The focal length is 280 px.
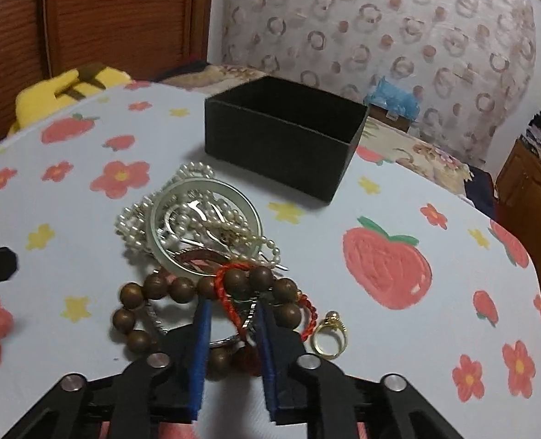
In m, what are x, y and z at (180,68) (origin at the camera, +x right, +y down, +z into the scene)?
(-0.391, -0.707, 1.125)

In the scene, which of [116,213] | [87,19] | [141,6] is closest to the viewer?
[116,213]

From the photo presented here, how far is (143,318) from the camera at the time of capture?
13.4 cm

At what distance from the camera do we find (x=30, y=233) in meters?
0.158

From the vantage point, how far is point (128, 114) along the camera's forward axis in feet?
1.029

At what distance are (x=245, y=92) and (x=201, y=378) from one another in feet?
0.908

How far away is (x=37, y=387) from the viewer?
0.089 meters

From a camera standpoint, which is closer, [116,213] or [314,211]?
[116,213]

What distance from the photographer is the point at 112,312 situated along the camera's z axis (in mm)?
134

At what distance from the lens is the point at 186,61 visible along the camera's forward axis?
1.198 meters

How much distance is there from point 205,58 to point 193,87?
51.98 inches

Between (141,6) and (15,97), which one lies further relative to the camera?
(141,6)

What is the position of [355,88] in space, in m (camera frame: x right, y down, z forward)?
(0.641, -0.951, 1.844)

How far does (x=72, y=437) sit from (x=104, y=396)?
20 mm

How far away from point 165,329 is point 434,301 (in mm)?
182

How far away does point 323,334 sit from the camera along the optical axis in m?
0.148

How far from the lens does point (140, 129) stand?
285mm
